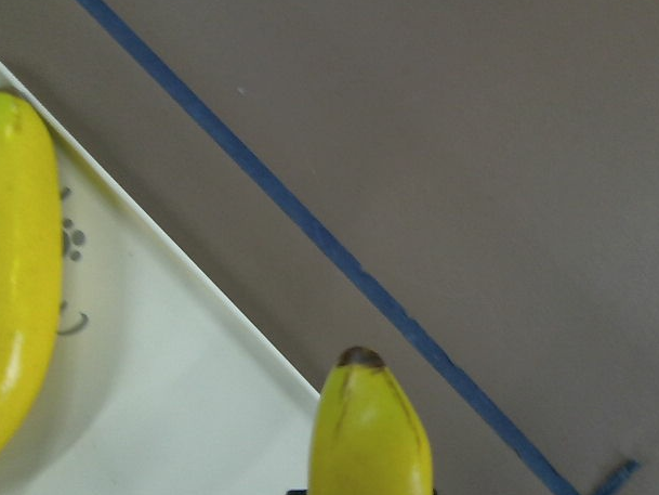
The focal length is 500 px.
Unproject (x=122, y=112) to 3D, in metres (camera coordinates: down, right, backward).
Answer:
(-0.067, -0.103, -0.249)

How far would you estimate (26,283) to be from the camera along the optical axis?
0.661ft

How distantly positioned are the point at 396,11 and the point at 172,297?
0.188 m

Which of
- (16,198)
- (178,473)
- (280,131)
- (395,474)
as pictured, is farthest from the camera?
(280,131)

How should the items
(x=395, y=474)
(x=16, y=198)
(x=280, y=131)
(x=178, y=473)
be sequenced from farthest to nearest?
(x=280, y=131)
(x=178, y=473)
(x=16, y=198)
(x=395, y=474)

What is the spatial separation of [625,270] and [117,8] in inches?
11.57

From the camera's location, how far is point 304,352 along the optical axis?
0.241 metres

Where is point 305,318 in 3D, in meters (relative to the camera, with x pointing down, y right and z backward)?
(0.035, -0.012, -0.244)

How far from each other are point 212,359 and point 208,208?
2.86 inches

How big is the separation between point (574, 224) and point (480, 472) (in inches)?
5.23

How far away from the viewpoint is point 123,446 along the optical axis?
8.94 inches

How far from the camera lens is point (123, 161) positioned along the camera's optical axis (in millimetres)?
246

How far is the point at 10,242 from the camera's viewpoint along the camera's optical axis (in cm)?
20.3

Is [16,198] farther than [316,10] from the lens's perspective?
No

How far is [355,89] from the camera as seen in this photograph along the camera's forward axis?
260 mm

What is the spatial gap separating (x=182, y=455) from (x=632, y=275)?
240 mm

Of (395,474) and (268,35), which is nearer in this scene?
(395,474)

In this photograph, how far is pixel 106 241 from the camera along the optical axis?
23.7cm

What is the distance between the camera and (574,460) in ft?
0.807

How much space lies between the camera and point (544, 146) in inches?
10.40

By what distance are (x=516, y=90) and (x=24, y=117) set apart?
9.47 inches

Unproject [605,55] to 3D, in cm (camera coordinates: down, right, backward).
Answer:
(-10.4, 15.0, -27.3)

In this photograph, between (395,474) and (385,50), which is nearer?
(395,474)
